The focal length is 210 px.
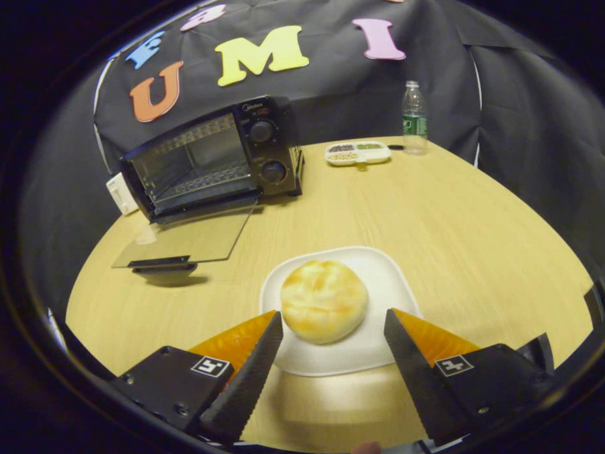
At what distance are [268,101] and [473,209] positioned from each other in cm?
36.0

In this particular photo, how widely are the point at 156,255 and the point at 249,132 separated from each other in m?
0.299

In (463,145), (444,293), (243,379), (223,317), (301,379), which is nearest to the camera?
(243,379)

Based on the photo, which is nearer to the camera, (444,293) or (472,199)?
(444,293)

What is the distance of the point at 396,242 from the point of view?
0.227m

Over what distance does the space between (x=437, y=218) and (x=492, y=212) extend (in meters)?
0.104

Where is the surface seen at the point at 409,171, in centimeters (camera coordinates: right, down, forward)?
(21.0, -13.0, 36.4)

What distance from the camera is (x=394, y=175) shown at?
1.193 feet

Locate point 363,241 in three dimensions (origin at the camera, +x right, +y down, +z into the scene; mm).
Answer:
(73, 19, 244)

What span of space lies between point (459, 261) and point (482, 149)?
34.85 inches

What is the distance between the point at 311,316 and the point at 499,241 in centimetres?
25.1

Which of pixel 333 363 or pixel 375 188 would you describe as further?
pixel 375 188

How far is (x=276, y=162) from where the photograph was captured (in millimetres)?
323

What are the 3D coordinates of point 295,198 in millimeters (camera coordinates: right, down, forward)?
(-13, -57, 366)

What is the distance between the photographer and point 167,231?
1.248 feet

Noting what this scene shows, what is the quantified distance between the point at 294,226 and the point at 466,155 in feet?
3.070

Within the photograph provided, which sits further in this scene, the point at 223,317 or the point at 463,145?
the point at 463,145

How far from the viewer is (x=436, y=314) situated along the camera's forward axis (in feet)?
0.468

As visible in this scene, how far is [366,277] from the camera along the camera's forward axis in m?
0.199

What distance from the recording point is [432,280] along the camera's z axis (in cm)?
17.3

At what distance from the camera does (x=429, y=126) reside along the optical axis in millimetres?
653

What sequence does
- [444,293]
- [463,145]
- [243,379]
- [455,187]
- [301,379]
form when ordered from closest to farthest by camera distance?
[243,379] → [301,379] → [444,293] → [455,187] → [463,145]

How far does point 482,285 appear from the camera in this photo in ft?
0.474
